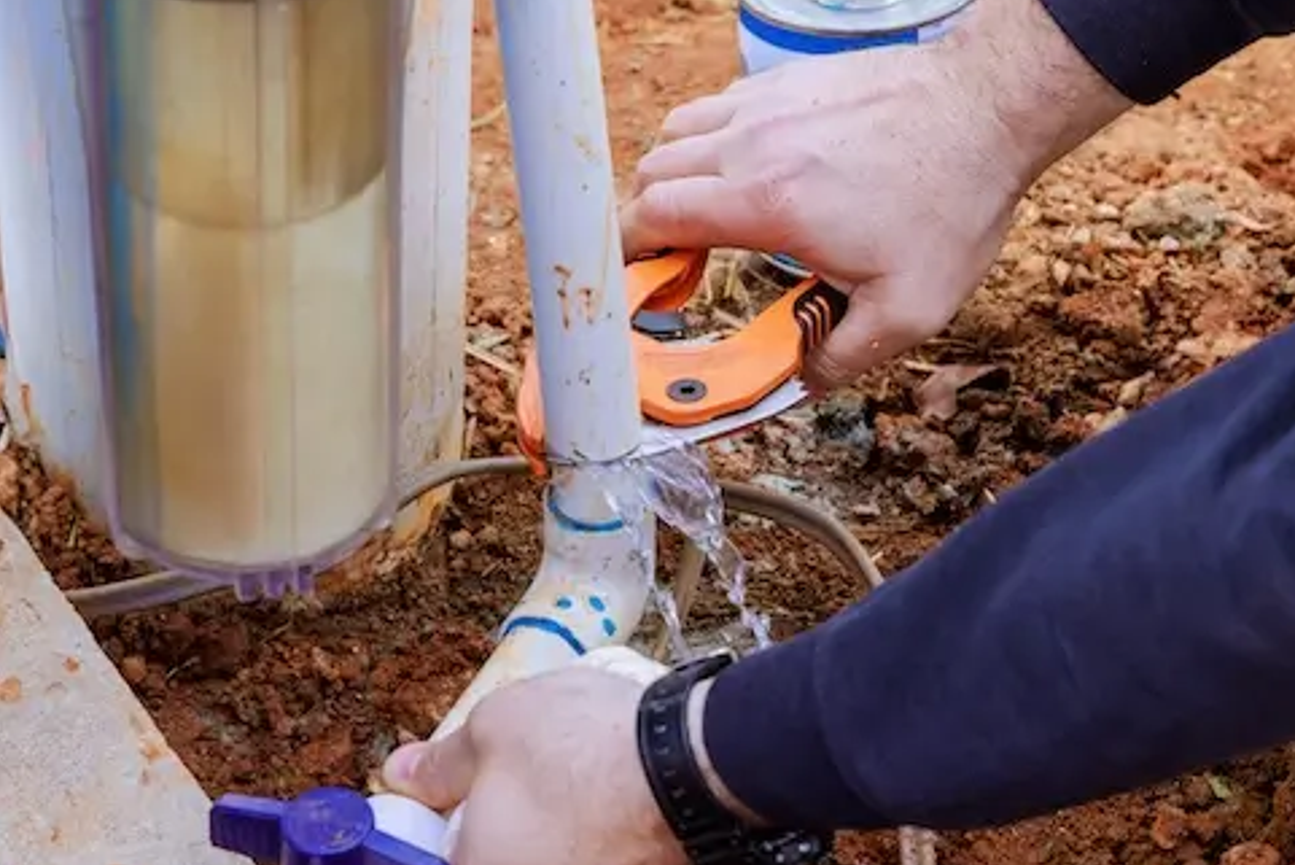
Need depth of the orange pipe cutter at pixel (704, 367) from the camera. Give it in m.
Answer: 1.548 m.
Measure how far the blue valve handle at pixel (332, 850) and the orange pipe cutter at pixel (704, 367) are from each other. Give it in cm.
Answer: 29.4 cm.
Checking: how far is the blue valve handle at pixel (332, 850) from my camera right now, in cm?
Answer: 135.6 cm.
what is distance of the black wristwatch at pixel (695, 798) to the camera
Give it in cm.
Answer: 130.4 cm.
